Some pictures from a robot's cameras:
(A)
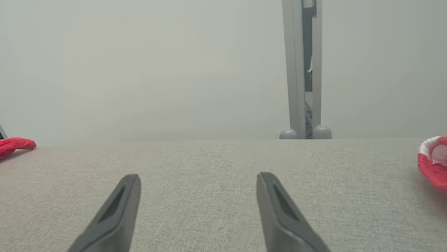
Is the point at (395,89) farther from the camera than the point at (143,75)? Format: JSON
{"result": false}

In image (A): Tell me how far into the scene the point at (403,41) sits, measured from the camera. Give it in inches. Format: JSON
{"result_in": 22.4}

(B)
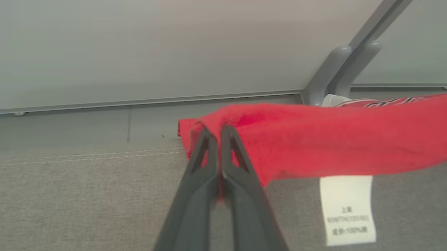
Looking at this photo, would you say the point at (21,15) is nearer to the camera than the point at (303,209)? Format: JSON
{"result": false}

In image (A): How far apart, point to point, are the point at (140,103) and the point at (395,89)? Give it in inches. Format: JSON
{"result_in": 22.8}

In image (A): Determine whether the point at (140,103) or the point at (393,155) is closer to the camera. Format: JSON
{"result": "point at (393,155)"}

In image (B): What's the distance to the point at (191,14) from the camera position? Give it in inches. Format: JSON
{"result_in": 14.7}

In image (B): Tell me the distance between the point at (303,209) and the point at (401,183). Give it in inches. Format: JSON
{"result_in": 4.5}

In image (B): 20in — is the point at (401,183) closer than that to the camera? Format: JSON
{"result": true}

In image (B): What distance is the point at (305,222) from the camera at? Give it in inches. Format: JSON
{"result_in": 8.6}

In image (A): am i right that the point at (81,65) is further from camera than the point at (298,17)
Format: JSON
{"result": true}

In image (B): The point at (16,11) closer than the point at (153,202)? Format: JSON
{"result": false}

